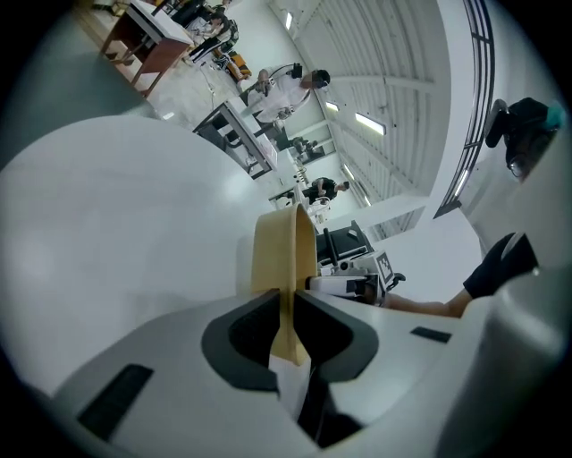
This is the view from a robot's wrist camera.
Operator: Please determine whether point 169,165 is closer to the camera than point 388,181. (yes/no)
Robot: yes
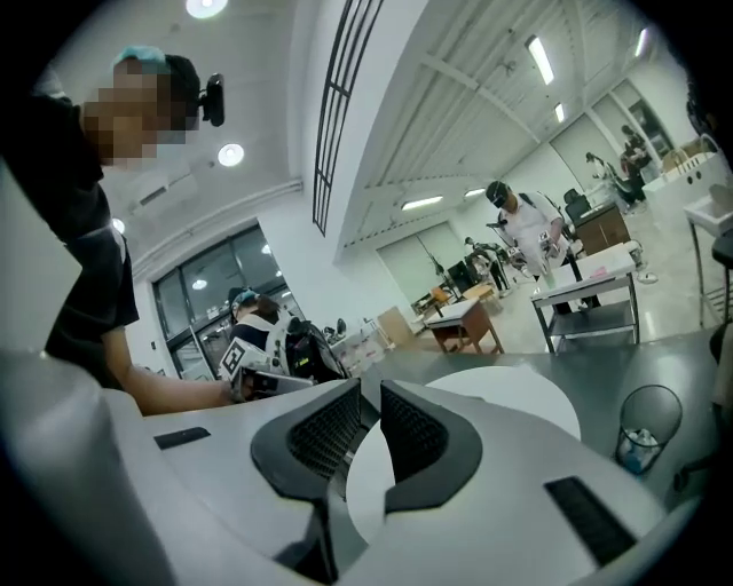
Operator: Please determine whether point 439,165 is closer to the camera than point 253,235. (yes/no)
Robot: yes
